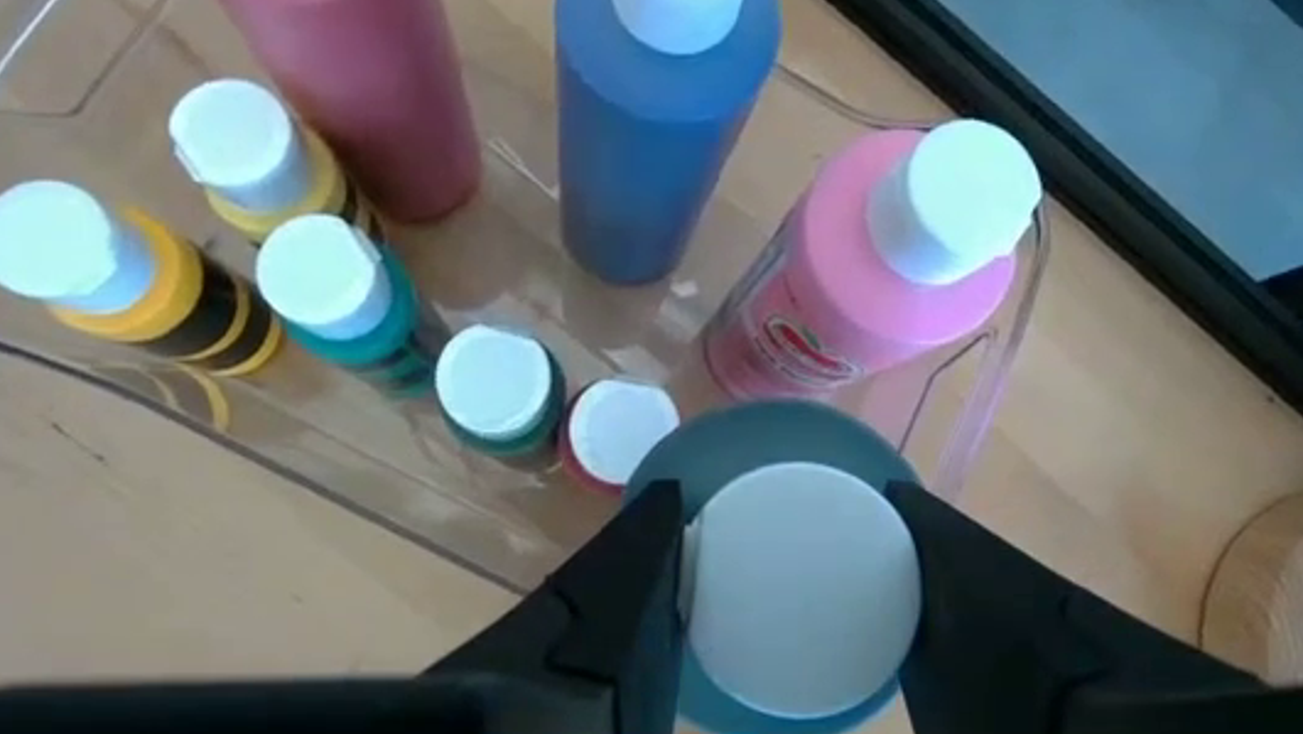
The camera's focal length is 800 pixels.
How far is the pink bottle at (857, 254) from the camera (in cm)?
16.8
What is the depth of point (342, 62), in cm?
18.6
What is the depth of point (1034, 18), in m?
1.369
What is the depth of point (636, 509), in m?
0.095
